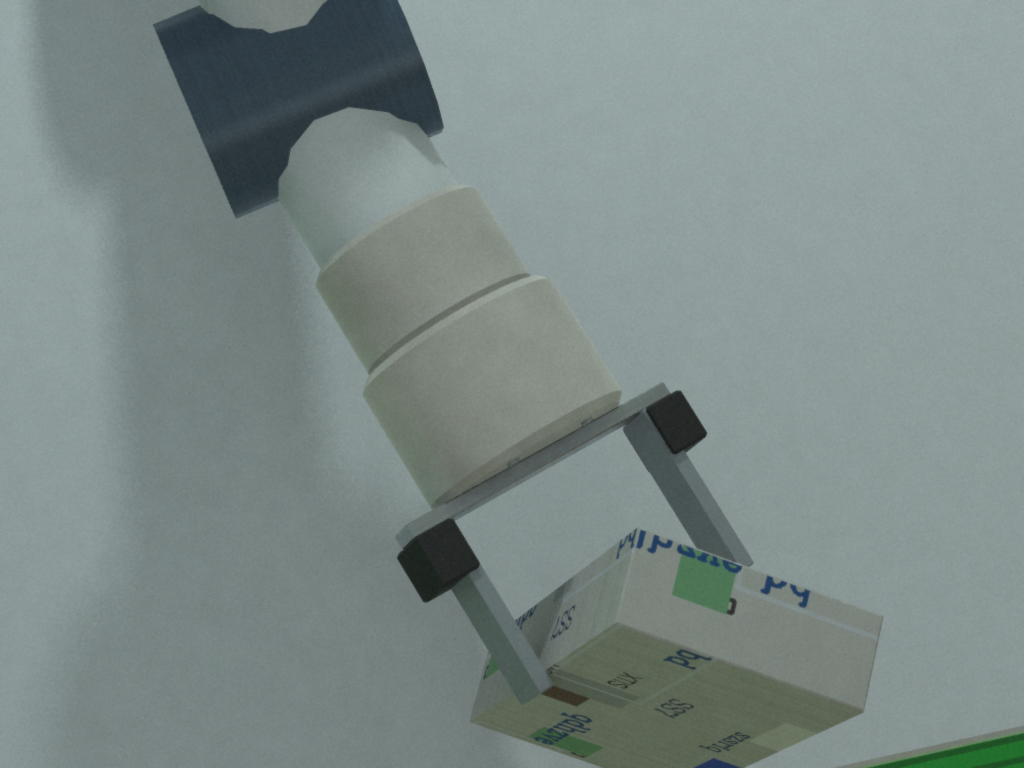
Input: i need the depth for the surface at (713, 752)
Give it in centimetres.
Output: 95.1 cm.
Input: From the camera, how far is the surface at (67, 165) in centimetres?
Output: 112.3 cm.
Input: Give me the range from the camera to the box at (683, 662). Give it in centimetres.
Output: 86.4 cm.
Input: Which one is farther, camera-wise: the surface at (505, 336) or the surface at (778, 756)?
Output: The surface at (778, 756).
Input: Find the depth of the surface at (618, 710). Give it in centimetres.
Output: 93.4 cm.
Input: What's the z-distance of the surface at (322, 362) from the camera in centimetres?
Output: 110.3 cm.
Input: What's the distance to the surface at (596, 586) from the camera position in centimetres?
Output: 88.5 cm.
